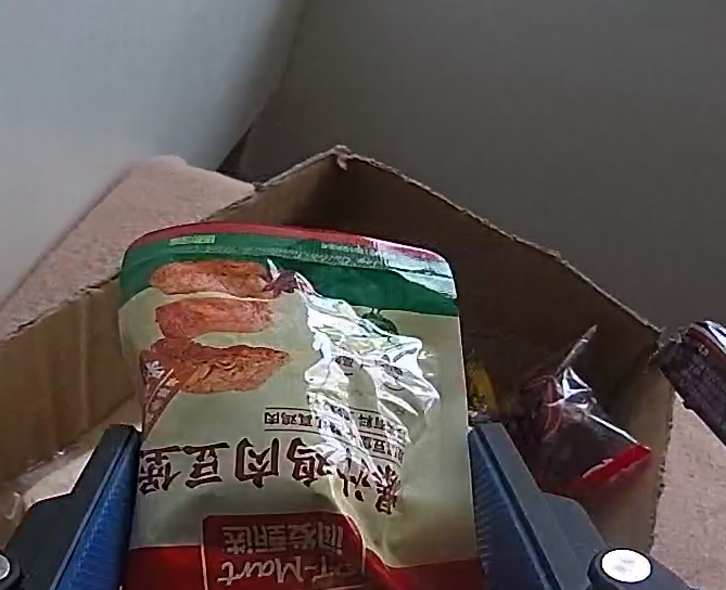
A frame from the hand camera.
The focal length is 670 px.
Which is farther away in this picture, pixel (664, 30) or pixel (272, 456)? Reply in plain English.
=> The farther one is pixel (664, 30).
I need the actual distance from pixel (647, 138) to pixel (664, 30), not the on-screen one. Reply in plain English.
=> Straight line: 5.1 inches.
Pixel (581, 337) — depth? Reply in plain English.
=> Its depth is about 10.6 inches.
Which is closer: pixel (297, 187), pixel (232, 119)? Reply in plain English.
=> That would be pixel (297, 187).
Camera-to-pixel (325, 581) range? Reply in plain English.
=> The depth is 3.7 inches.
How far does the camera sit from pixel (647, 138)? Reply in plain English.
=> 28.0 inches from the camera.
